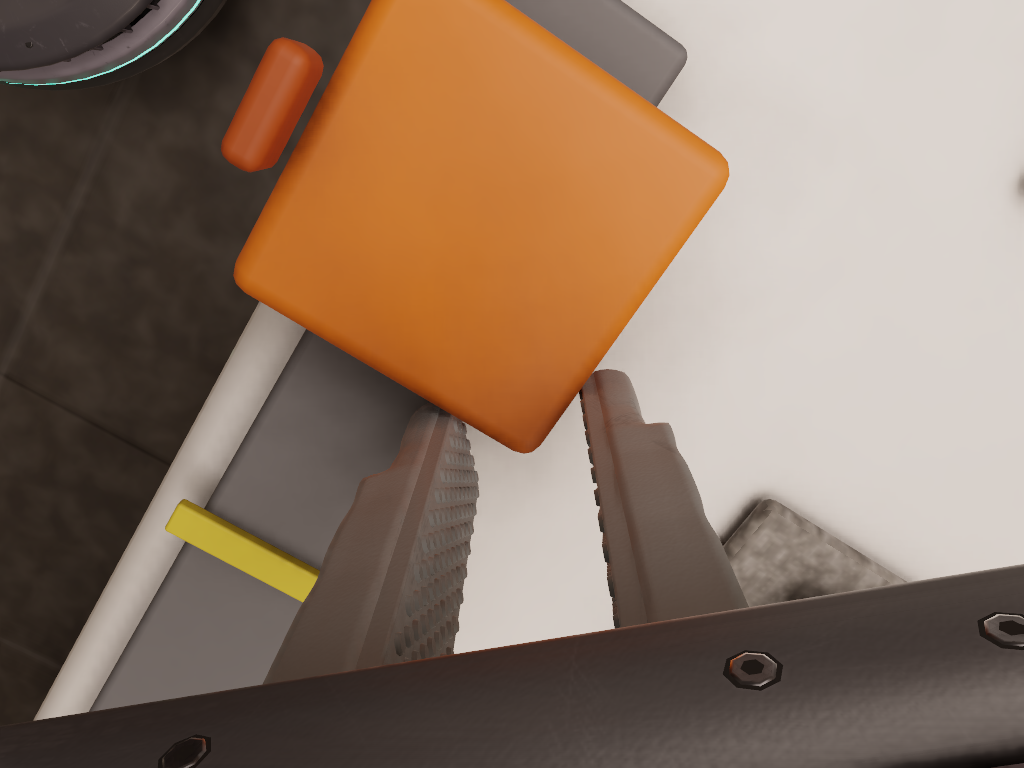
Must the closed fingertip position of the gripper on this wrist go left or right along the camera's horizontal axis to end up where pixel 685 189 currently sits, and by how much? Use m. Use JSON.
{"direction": "right", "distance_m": 0.030}

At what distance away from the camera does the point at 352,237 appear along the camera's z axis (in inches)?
6.08

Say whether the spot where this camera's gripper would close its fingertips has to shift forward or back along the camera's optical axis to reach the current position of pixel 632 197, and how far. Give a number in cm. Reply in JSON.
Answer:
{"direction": "back", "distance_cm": 3.4}

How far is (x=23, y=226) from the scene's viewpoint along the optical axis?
3.094 feet

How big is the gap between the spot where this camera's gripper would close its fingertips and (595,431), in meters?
0.040

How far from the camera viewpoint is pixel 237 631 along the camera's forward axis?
8.96 inches

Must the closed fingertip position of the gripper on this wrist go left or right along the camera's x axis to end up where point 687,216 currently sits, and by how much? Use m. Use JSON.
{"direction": "right", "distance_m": 0.031}

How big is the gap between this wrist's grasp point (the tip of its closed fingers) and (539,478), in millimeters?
43

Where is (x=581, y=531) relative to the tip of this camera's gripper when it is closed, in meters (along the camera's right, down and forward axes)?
(0.017, 0.032, 0.045)

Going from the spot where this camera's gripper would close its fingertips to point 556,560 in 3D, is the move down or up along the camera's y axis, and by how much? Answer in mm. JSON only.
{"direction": "down", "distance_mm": 42}

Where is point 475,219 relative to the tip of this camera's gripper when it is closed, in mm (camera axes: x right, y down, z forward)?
(-11, -44, -32)

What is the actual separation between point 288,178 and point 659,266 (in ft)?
0.247

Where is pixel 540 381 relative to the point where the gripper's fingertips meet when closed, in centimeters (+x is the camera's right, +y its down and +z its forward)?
(0.2, -1.2, -2.1)

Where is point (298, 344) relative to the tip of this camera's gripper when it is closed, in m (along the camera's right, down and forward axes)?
(-0.059, -0.022, 0.014)

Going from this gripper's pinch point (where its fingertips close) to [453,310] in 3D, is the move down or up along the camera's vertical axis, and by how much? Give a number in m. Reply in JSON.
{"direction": "up", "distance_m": 0.027}

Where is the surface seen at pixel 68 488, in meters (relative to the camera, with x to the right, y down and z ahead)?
(-0.606, 0.143, 1.062)

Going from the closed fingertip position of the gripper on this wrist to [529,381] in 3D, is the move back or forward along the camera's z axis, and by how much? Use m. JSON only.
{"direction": "back", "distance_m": 0.021}

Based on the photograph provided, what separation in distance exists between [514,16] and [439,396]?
76 mm

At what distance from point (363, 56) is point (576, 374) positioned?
7.4 centimetres

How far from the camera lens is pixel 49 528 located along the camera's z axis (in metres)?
1.084
